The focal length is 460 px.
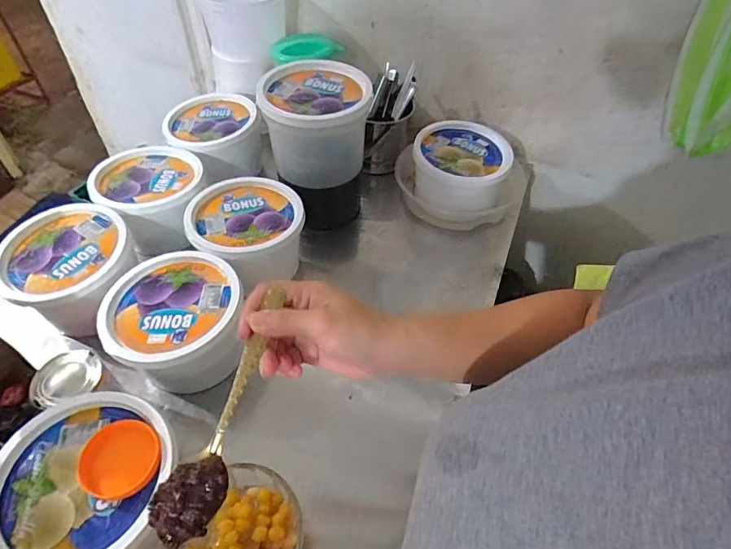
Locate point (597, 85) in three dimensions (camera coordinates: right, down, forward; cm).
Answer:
(44.3, -36.1, 87.3)

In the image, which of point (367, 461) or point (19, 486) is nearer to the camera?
point (19, 486)

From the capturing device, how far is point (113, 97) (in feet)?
4.85

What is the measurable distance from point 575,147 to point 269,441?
2.754 ft

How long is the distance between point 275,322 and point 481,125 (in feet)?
2.33

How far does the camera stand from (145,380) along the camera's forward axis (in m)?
0.61

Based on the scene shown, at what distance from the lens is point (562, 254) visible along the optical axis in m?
1.17

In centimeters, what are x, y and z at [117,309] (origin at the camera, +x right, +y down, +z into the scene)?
(-31.6, 4.4, 58.3)

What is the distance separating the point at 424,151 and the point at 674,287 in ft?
2.13

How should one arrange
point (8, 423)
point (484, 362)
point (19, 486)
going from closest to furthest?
1. point (484, 362)
2. point (19, 486)
3. point (8, 423)

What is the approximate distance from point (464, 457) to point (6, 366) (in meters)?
0.53

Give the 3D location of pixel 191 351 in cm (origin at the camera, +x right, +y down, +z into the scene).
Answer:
(-19.9, 8.8, 52.4)

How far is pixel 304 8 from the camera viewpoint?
1.00 m

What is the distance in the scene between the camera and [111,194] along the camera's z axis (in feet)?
2.38

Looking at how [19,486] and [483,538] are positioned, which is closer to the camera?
[483,538]

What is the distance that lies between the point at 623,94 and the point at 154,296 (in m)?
0.90

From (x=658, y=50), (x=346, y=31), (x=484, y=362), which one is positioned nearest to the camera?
(x=484, y=362)

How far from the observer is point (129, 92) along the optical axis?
1.44 metres

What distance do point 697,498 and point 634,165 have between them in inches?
36.71

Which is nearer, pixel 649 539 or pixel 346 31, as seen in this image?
pixel 649 539

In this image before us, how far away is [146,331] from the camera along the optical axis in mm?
562

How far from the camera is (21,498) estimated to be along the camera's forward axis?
435 mm

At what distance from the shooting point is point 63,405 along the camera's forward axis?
0.48 m
